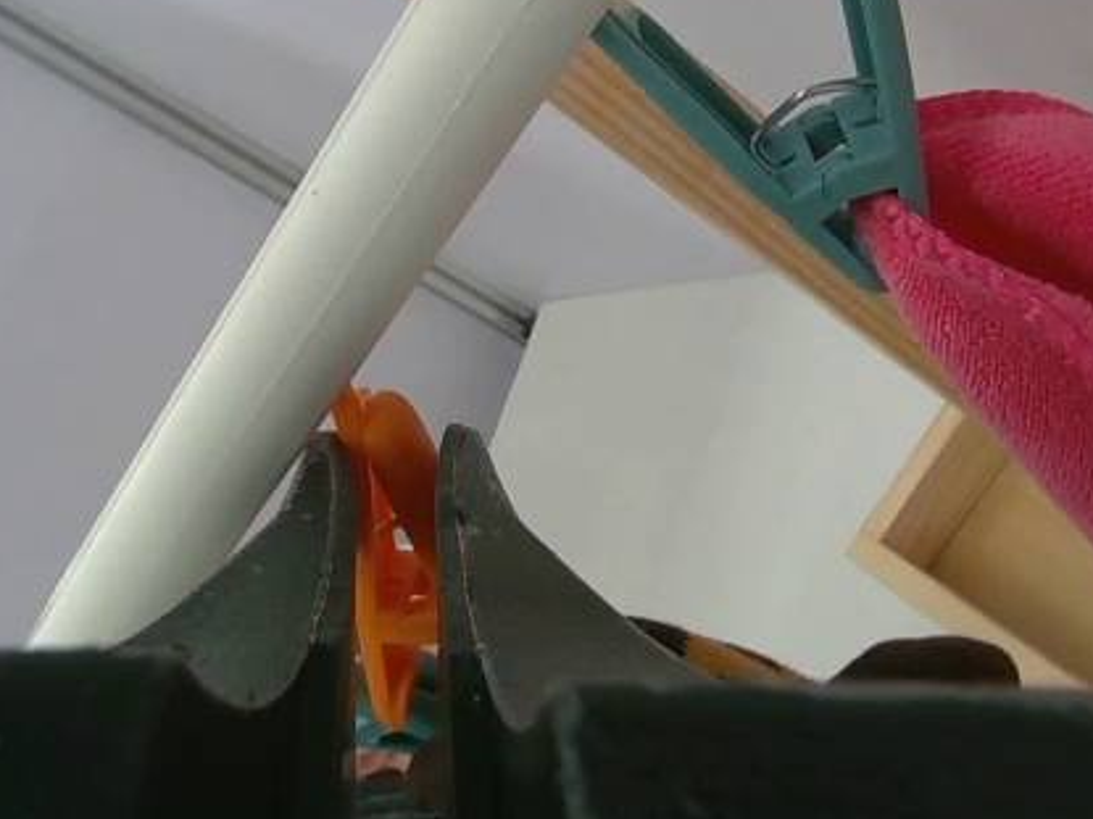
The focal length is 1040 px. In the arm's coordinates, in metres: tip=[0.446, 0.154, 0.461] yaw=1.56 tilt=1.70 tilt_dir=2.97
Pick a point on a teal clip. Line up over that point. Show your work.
Teal clip: pixel (830, 117)
Spot straight below the gripper: (408, 448)
Offset right in the image ≈ 0.070 m
Offset up in the image ≈ 0.012 m
Image right, in the arm's axes = (cos(yaw), sin(yaw)) = (cos(1.56), sin(1.56)) = (0.011, 1.000)
Image up, in the arm's axes = (-sin(yaw), cos(yaw)) = (-1.000, 0.011)
Move = offset right · image right + offset up · image up = 0.070 · (0.011, 1.000) + 0.012 · (-1.000, 0.011) = (-0.011, 0.070) m
Goal = tip + move = (0.446, 0.154) + (-0.011, 0.070) = (0.435, 0.224) m
Distance to move = √((-0.011)² + 0.070²) = 0.071 m
Lined up to begin with (within 0.02 m)? 0.071 ≥ 0.02, so no
